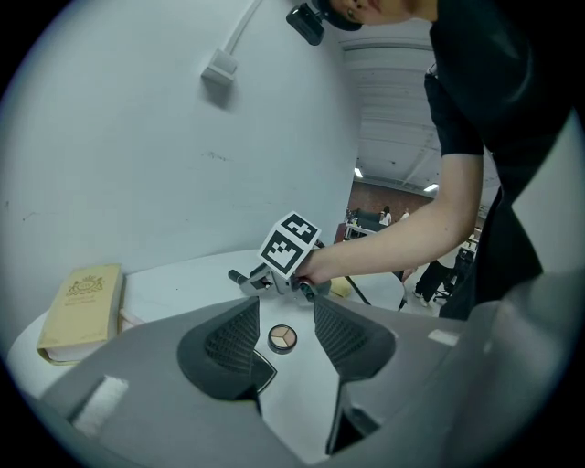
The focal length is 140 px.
<question>Calculate the distance from pixel 310,183 to pixel 230,282. I need it in metres.</question>
<answer>Approximately 0.757 m.</answer>
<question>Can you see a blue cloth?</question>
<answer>No.</answer>
<question>Judging from the image, how far is the eyeshadow compact at 281,339 from pixel 279,342 (metres)?</question>
<answer>Approximately 0.008 m.</answer>
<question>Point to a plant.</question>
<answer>Not visible.</answer>
